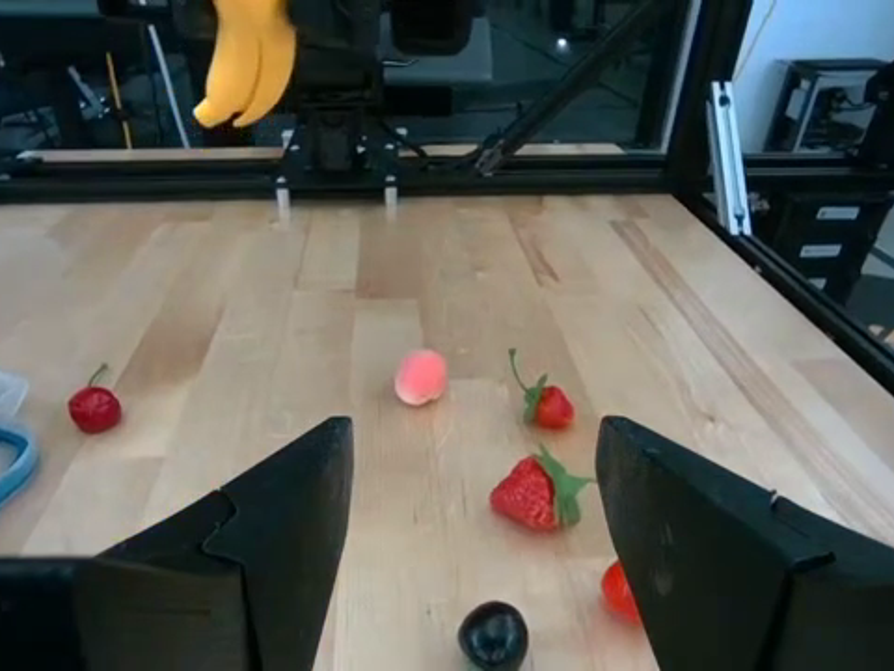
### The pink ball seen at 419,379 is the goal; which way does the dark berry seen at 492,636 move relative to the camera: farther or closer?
Farther.

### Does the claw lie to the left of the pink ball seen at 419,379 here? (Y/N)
N.

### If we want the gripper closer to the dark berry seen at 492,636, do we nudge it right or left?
Right.

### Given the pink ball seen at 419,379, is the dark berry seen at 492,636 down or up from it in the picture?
Down.

